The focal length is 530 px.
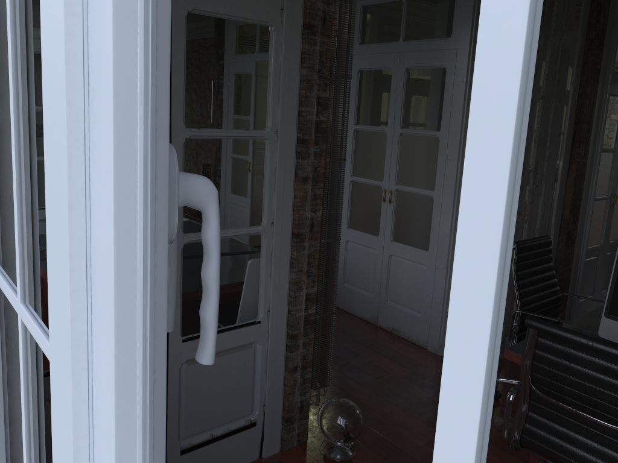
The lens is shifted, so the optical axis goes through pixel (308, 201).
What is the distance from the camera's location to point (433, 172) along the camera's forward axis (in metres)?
3.86

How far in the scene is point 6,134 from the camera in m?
1.06

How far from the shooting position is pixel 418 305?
13.3 ft

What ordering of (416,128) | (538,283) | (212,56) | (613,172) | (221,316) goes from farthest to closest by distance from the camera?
(613,172) → (416,128) → (538,283) → (221,316) → (212,56)

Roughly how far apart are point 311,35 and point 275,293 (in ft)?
3.93

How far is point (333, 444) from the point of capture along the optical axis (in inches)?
108

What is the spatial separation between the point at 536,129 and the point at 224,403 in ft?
8.94

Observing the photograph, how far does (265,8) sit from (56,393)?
2.02 metres

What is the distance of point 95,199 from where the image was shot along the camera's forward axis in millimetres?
407

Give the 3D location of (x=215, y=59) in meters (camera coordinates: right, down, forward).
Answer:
(-0.38, -0.57, 2.15)

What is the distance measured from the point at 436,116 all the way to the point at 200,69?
216 centimetres

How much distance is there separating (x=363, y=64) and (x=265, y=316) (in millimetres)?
2519

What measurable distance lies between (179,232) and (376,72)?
2.59 meters

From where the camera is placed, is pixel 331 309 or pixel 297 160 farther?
pixel 331 309

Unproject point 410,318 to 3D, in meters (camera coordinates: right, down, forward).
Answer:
(0.78, 0.90, 4.10)

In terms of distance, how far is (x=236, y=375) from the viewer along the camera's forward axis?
2.48 metres

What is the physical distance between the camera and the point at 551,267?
11.0 feet

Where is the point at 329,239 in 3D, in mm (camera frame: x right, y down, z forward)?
(100, 187, 2630)

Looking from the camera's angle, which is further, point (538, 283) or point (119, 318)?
point (538, 283)

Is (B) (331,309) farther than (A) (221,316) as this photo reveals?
Yes

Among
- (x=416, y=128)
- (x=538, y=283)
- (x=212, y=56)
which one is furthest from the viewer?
(x=416, y=128)

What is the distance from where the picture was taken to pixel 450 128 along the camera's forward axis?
3.69 m

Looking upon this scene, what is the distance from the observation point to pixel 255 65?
2.28 m
